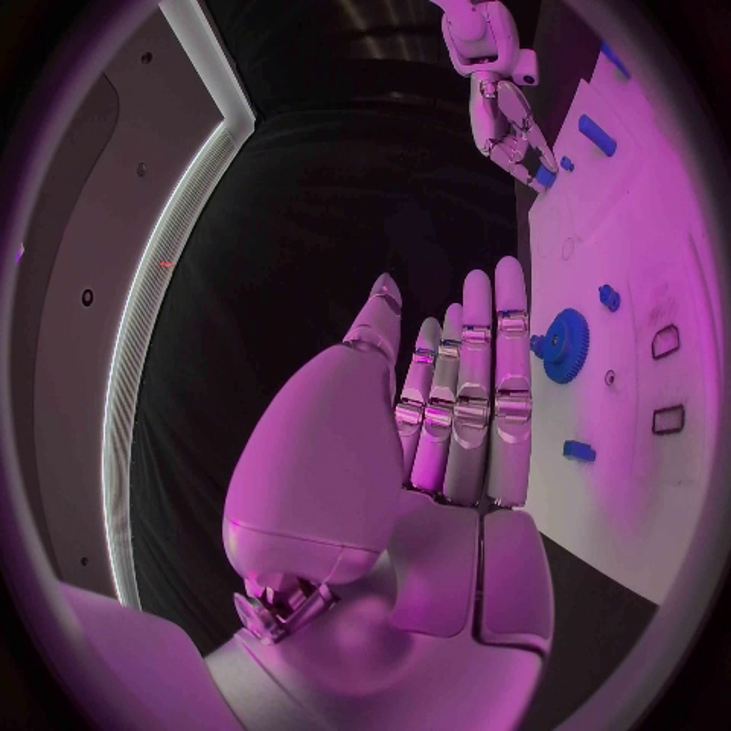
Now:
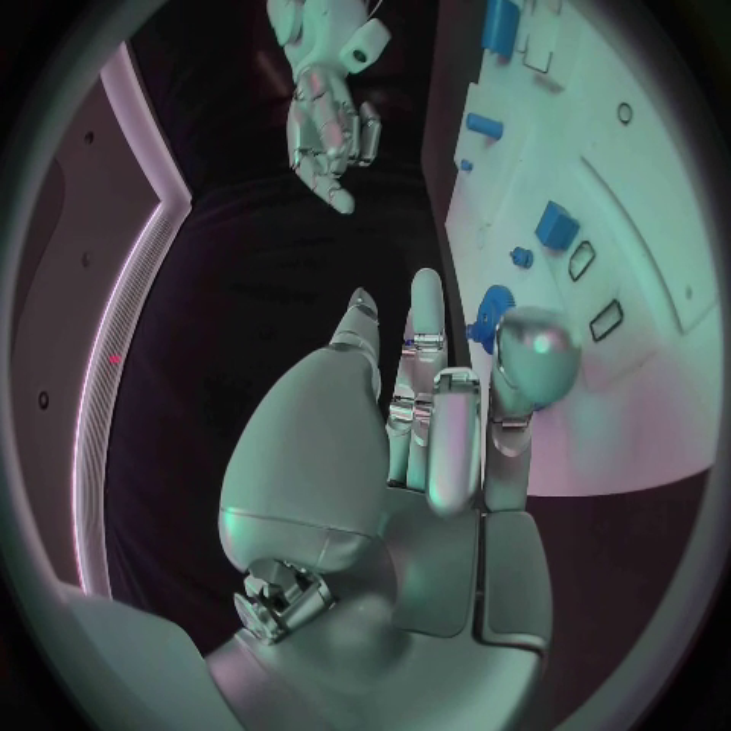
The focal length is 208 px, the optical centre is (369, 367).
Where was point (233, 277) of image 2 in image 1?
[293, 205]
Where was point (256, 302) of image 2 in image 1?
[314, 234]
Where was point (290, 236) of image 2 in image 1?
[357, 175]
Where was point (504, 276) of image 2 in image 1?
[586, 305]
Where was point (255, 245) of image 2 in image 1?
[319, 177]
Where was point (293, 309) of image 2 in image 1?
[351, 251]
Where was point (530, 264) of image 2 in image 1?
[616, 309]
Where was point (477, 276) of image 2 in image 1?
[555, 287]
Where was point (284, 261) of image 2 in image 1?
[348, 198]
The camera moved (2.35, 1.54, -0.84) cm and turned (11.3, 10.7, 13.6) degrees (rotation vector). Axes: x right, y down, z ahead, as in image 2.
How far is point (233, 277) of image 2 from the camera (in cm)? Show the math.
Match in image 1: (293, 205)
Lens distortion: too large to triangulate
Estimated depth ≈ 69.8 cm
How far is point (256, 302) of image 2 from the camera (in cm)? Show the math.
Match in image 1: (314, 234)
Lens distortion: too large to triangulate
Estimated depth ≈ 66.7 cm
